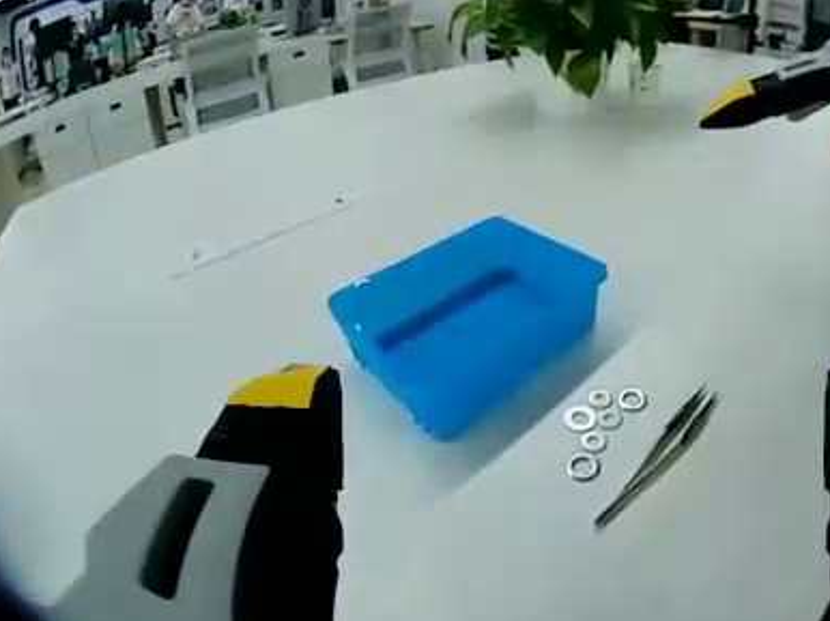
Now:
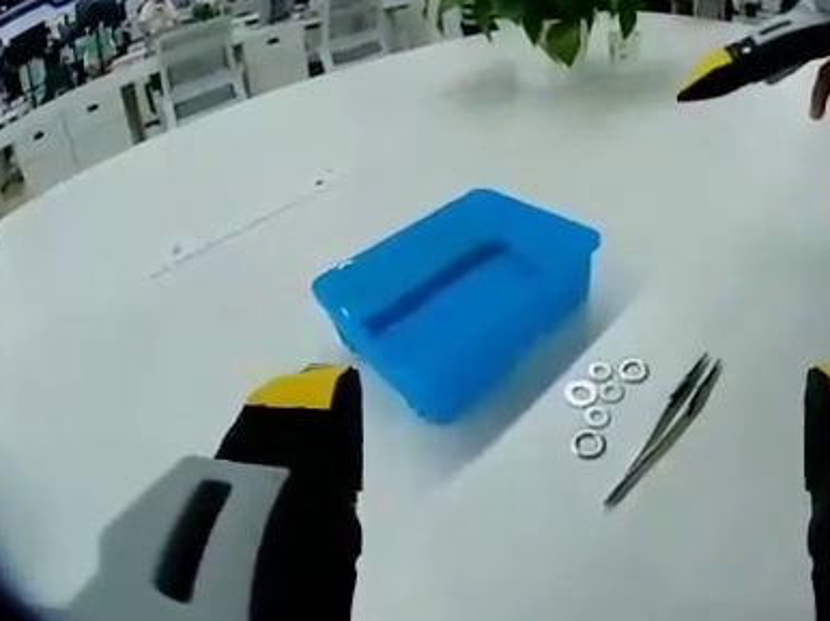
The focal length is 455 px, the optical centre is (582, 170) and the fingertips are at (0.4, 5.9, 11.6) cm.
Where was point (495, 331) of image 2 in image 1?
[502, 355]
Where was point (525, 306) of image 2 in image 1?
[532, 332]
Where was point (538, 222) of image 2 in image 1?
[549, 252]
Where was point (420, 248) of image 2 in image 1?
[435, 270]
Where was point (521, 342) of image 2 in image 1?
[526, 367]
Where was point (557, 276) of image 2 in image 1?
[566, 304]
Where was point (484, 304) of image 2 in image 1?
[494, 328]
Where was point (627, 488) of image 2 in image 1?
[618, 510]
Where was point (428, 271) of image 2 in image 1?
[442, 294]
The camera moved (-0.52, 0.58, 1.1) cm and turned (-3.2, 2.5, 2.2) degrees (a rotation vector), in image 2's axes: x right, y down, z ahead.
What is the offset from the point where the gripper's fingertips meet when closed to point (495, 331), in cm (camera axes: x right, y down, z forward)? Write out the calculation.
In image 1: (502, 355)
Lens distortion: small
Corrected for the turn = (502, 355) rotated by (3.2, -2.5, -2.2) degrees = (490, 331)
Disparity in x = 490 - 495 = -5 px, too small to triangulate
Depth by eye ~ 23.8 cm
Right of the camera ~ -4.8 cm
Down from the camera ~ 9.0 cm
Offset = (right, down, depth) - fingertips = (-4.8, 9.0, 23.8) - (0.4, 5.9, 11.6) = (-5.2, 3.1, 12.2) cm
Between the fingers? no
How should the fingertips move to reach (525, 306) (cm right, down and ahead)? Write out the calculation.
In image 1: (532, 332)
Lens distortion: small
Corrected for the turn = (532, 332) rotated by (3.2, -2.5, -2.2) degrees = (519, 307)
Disparity in x = 519 - 525 = -6 px, too small to triangulate
Depth by eye ~ 25.7 cm
Right of the camera ~ -3.3 cm
Down from the camera ~ 8.0 cm
Offset = (right, down, depth) - fingertips = (-3.3, 8.0, 25.7) - (0.4, 5.9, 11.6) = (-3.7, 2.1, 14.1) cm
Between the fingers? no
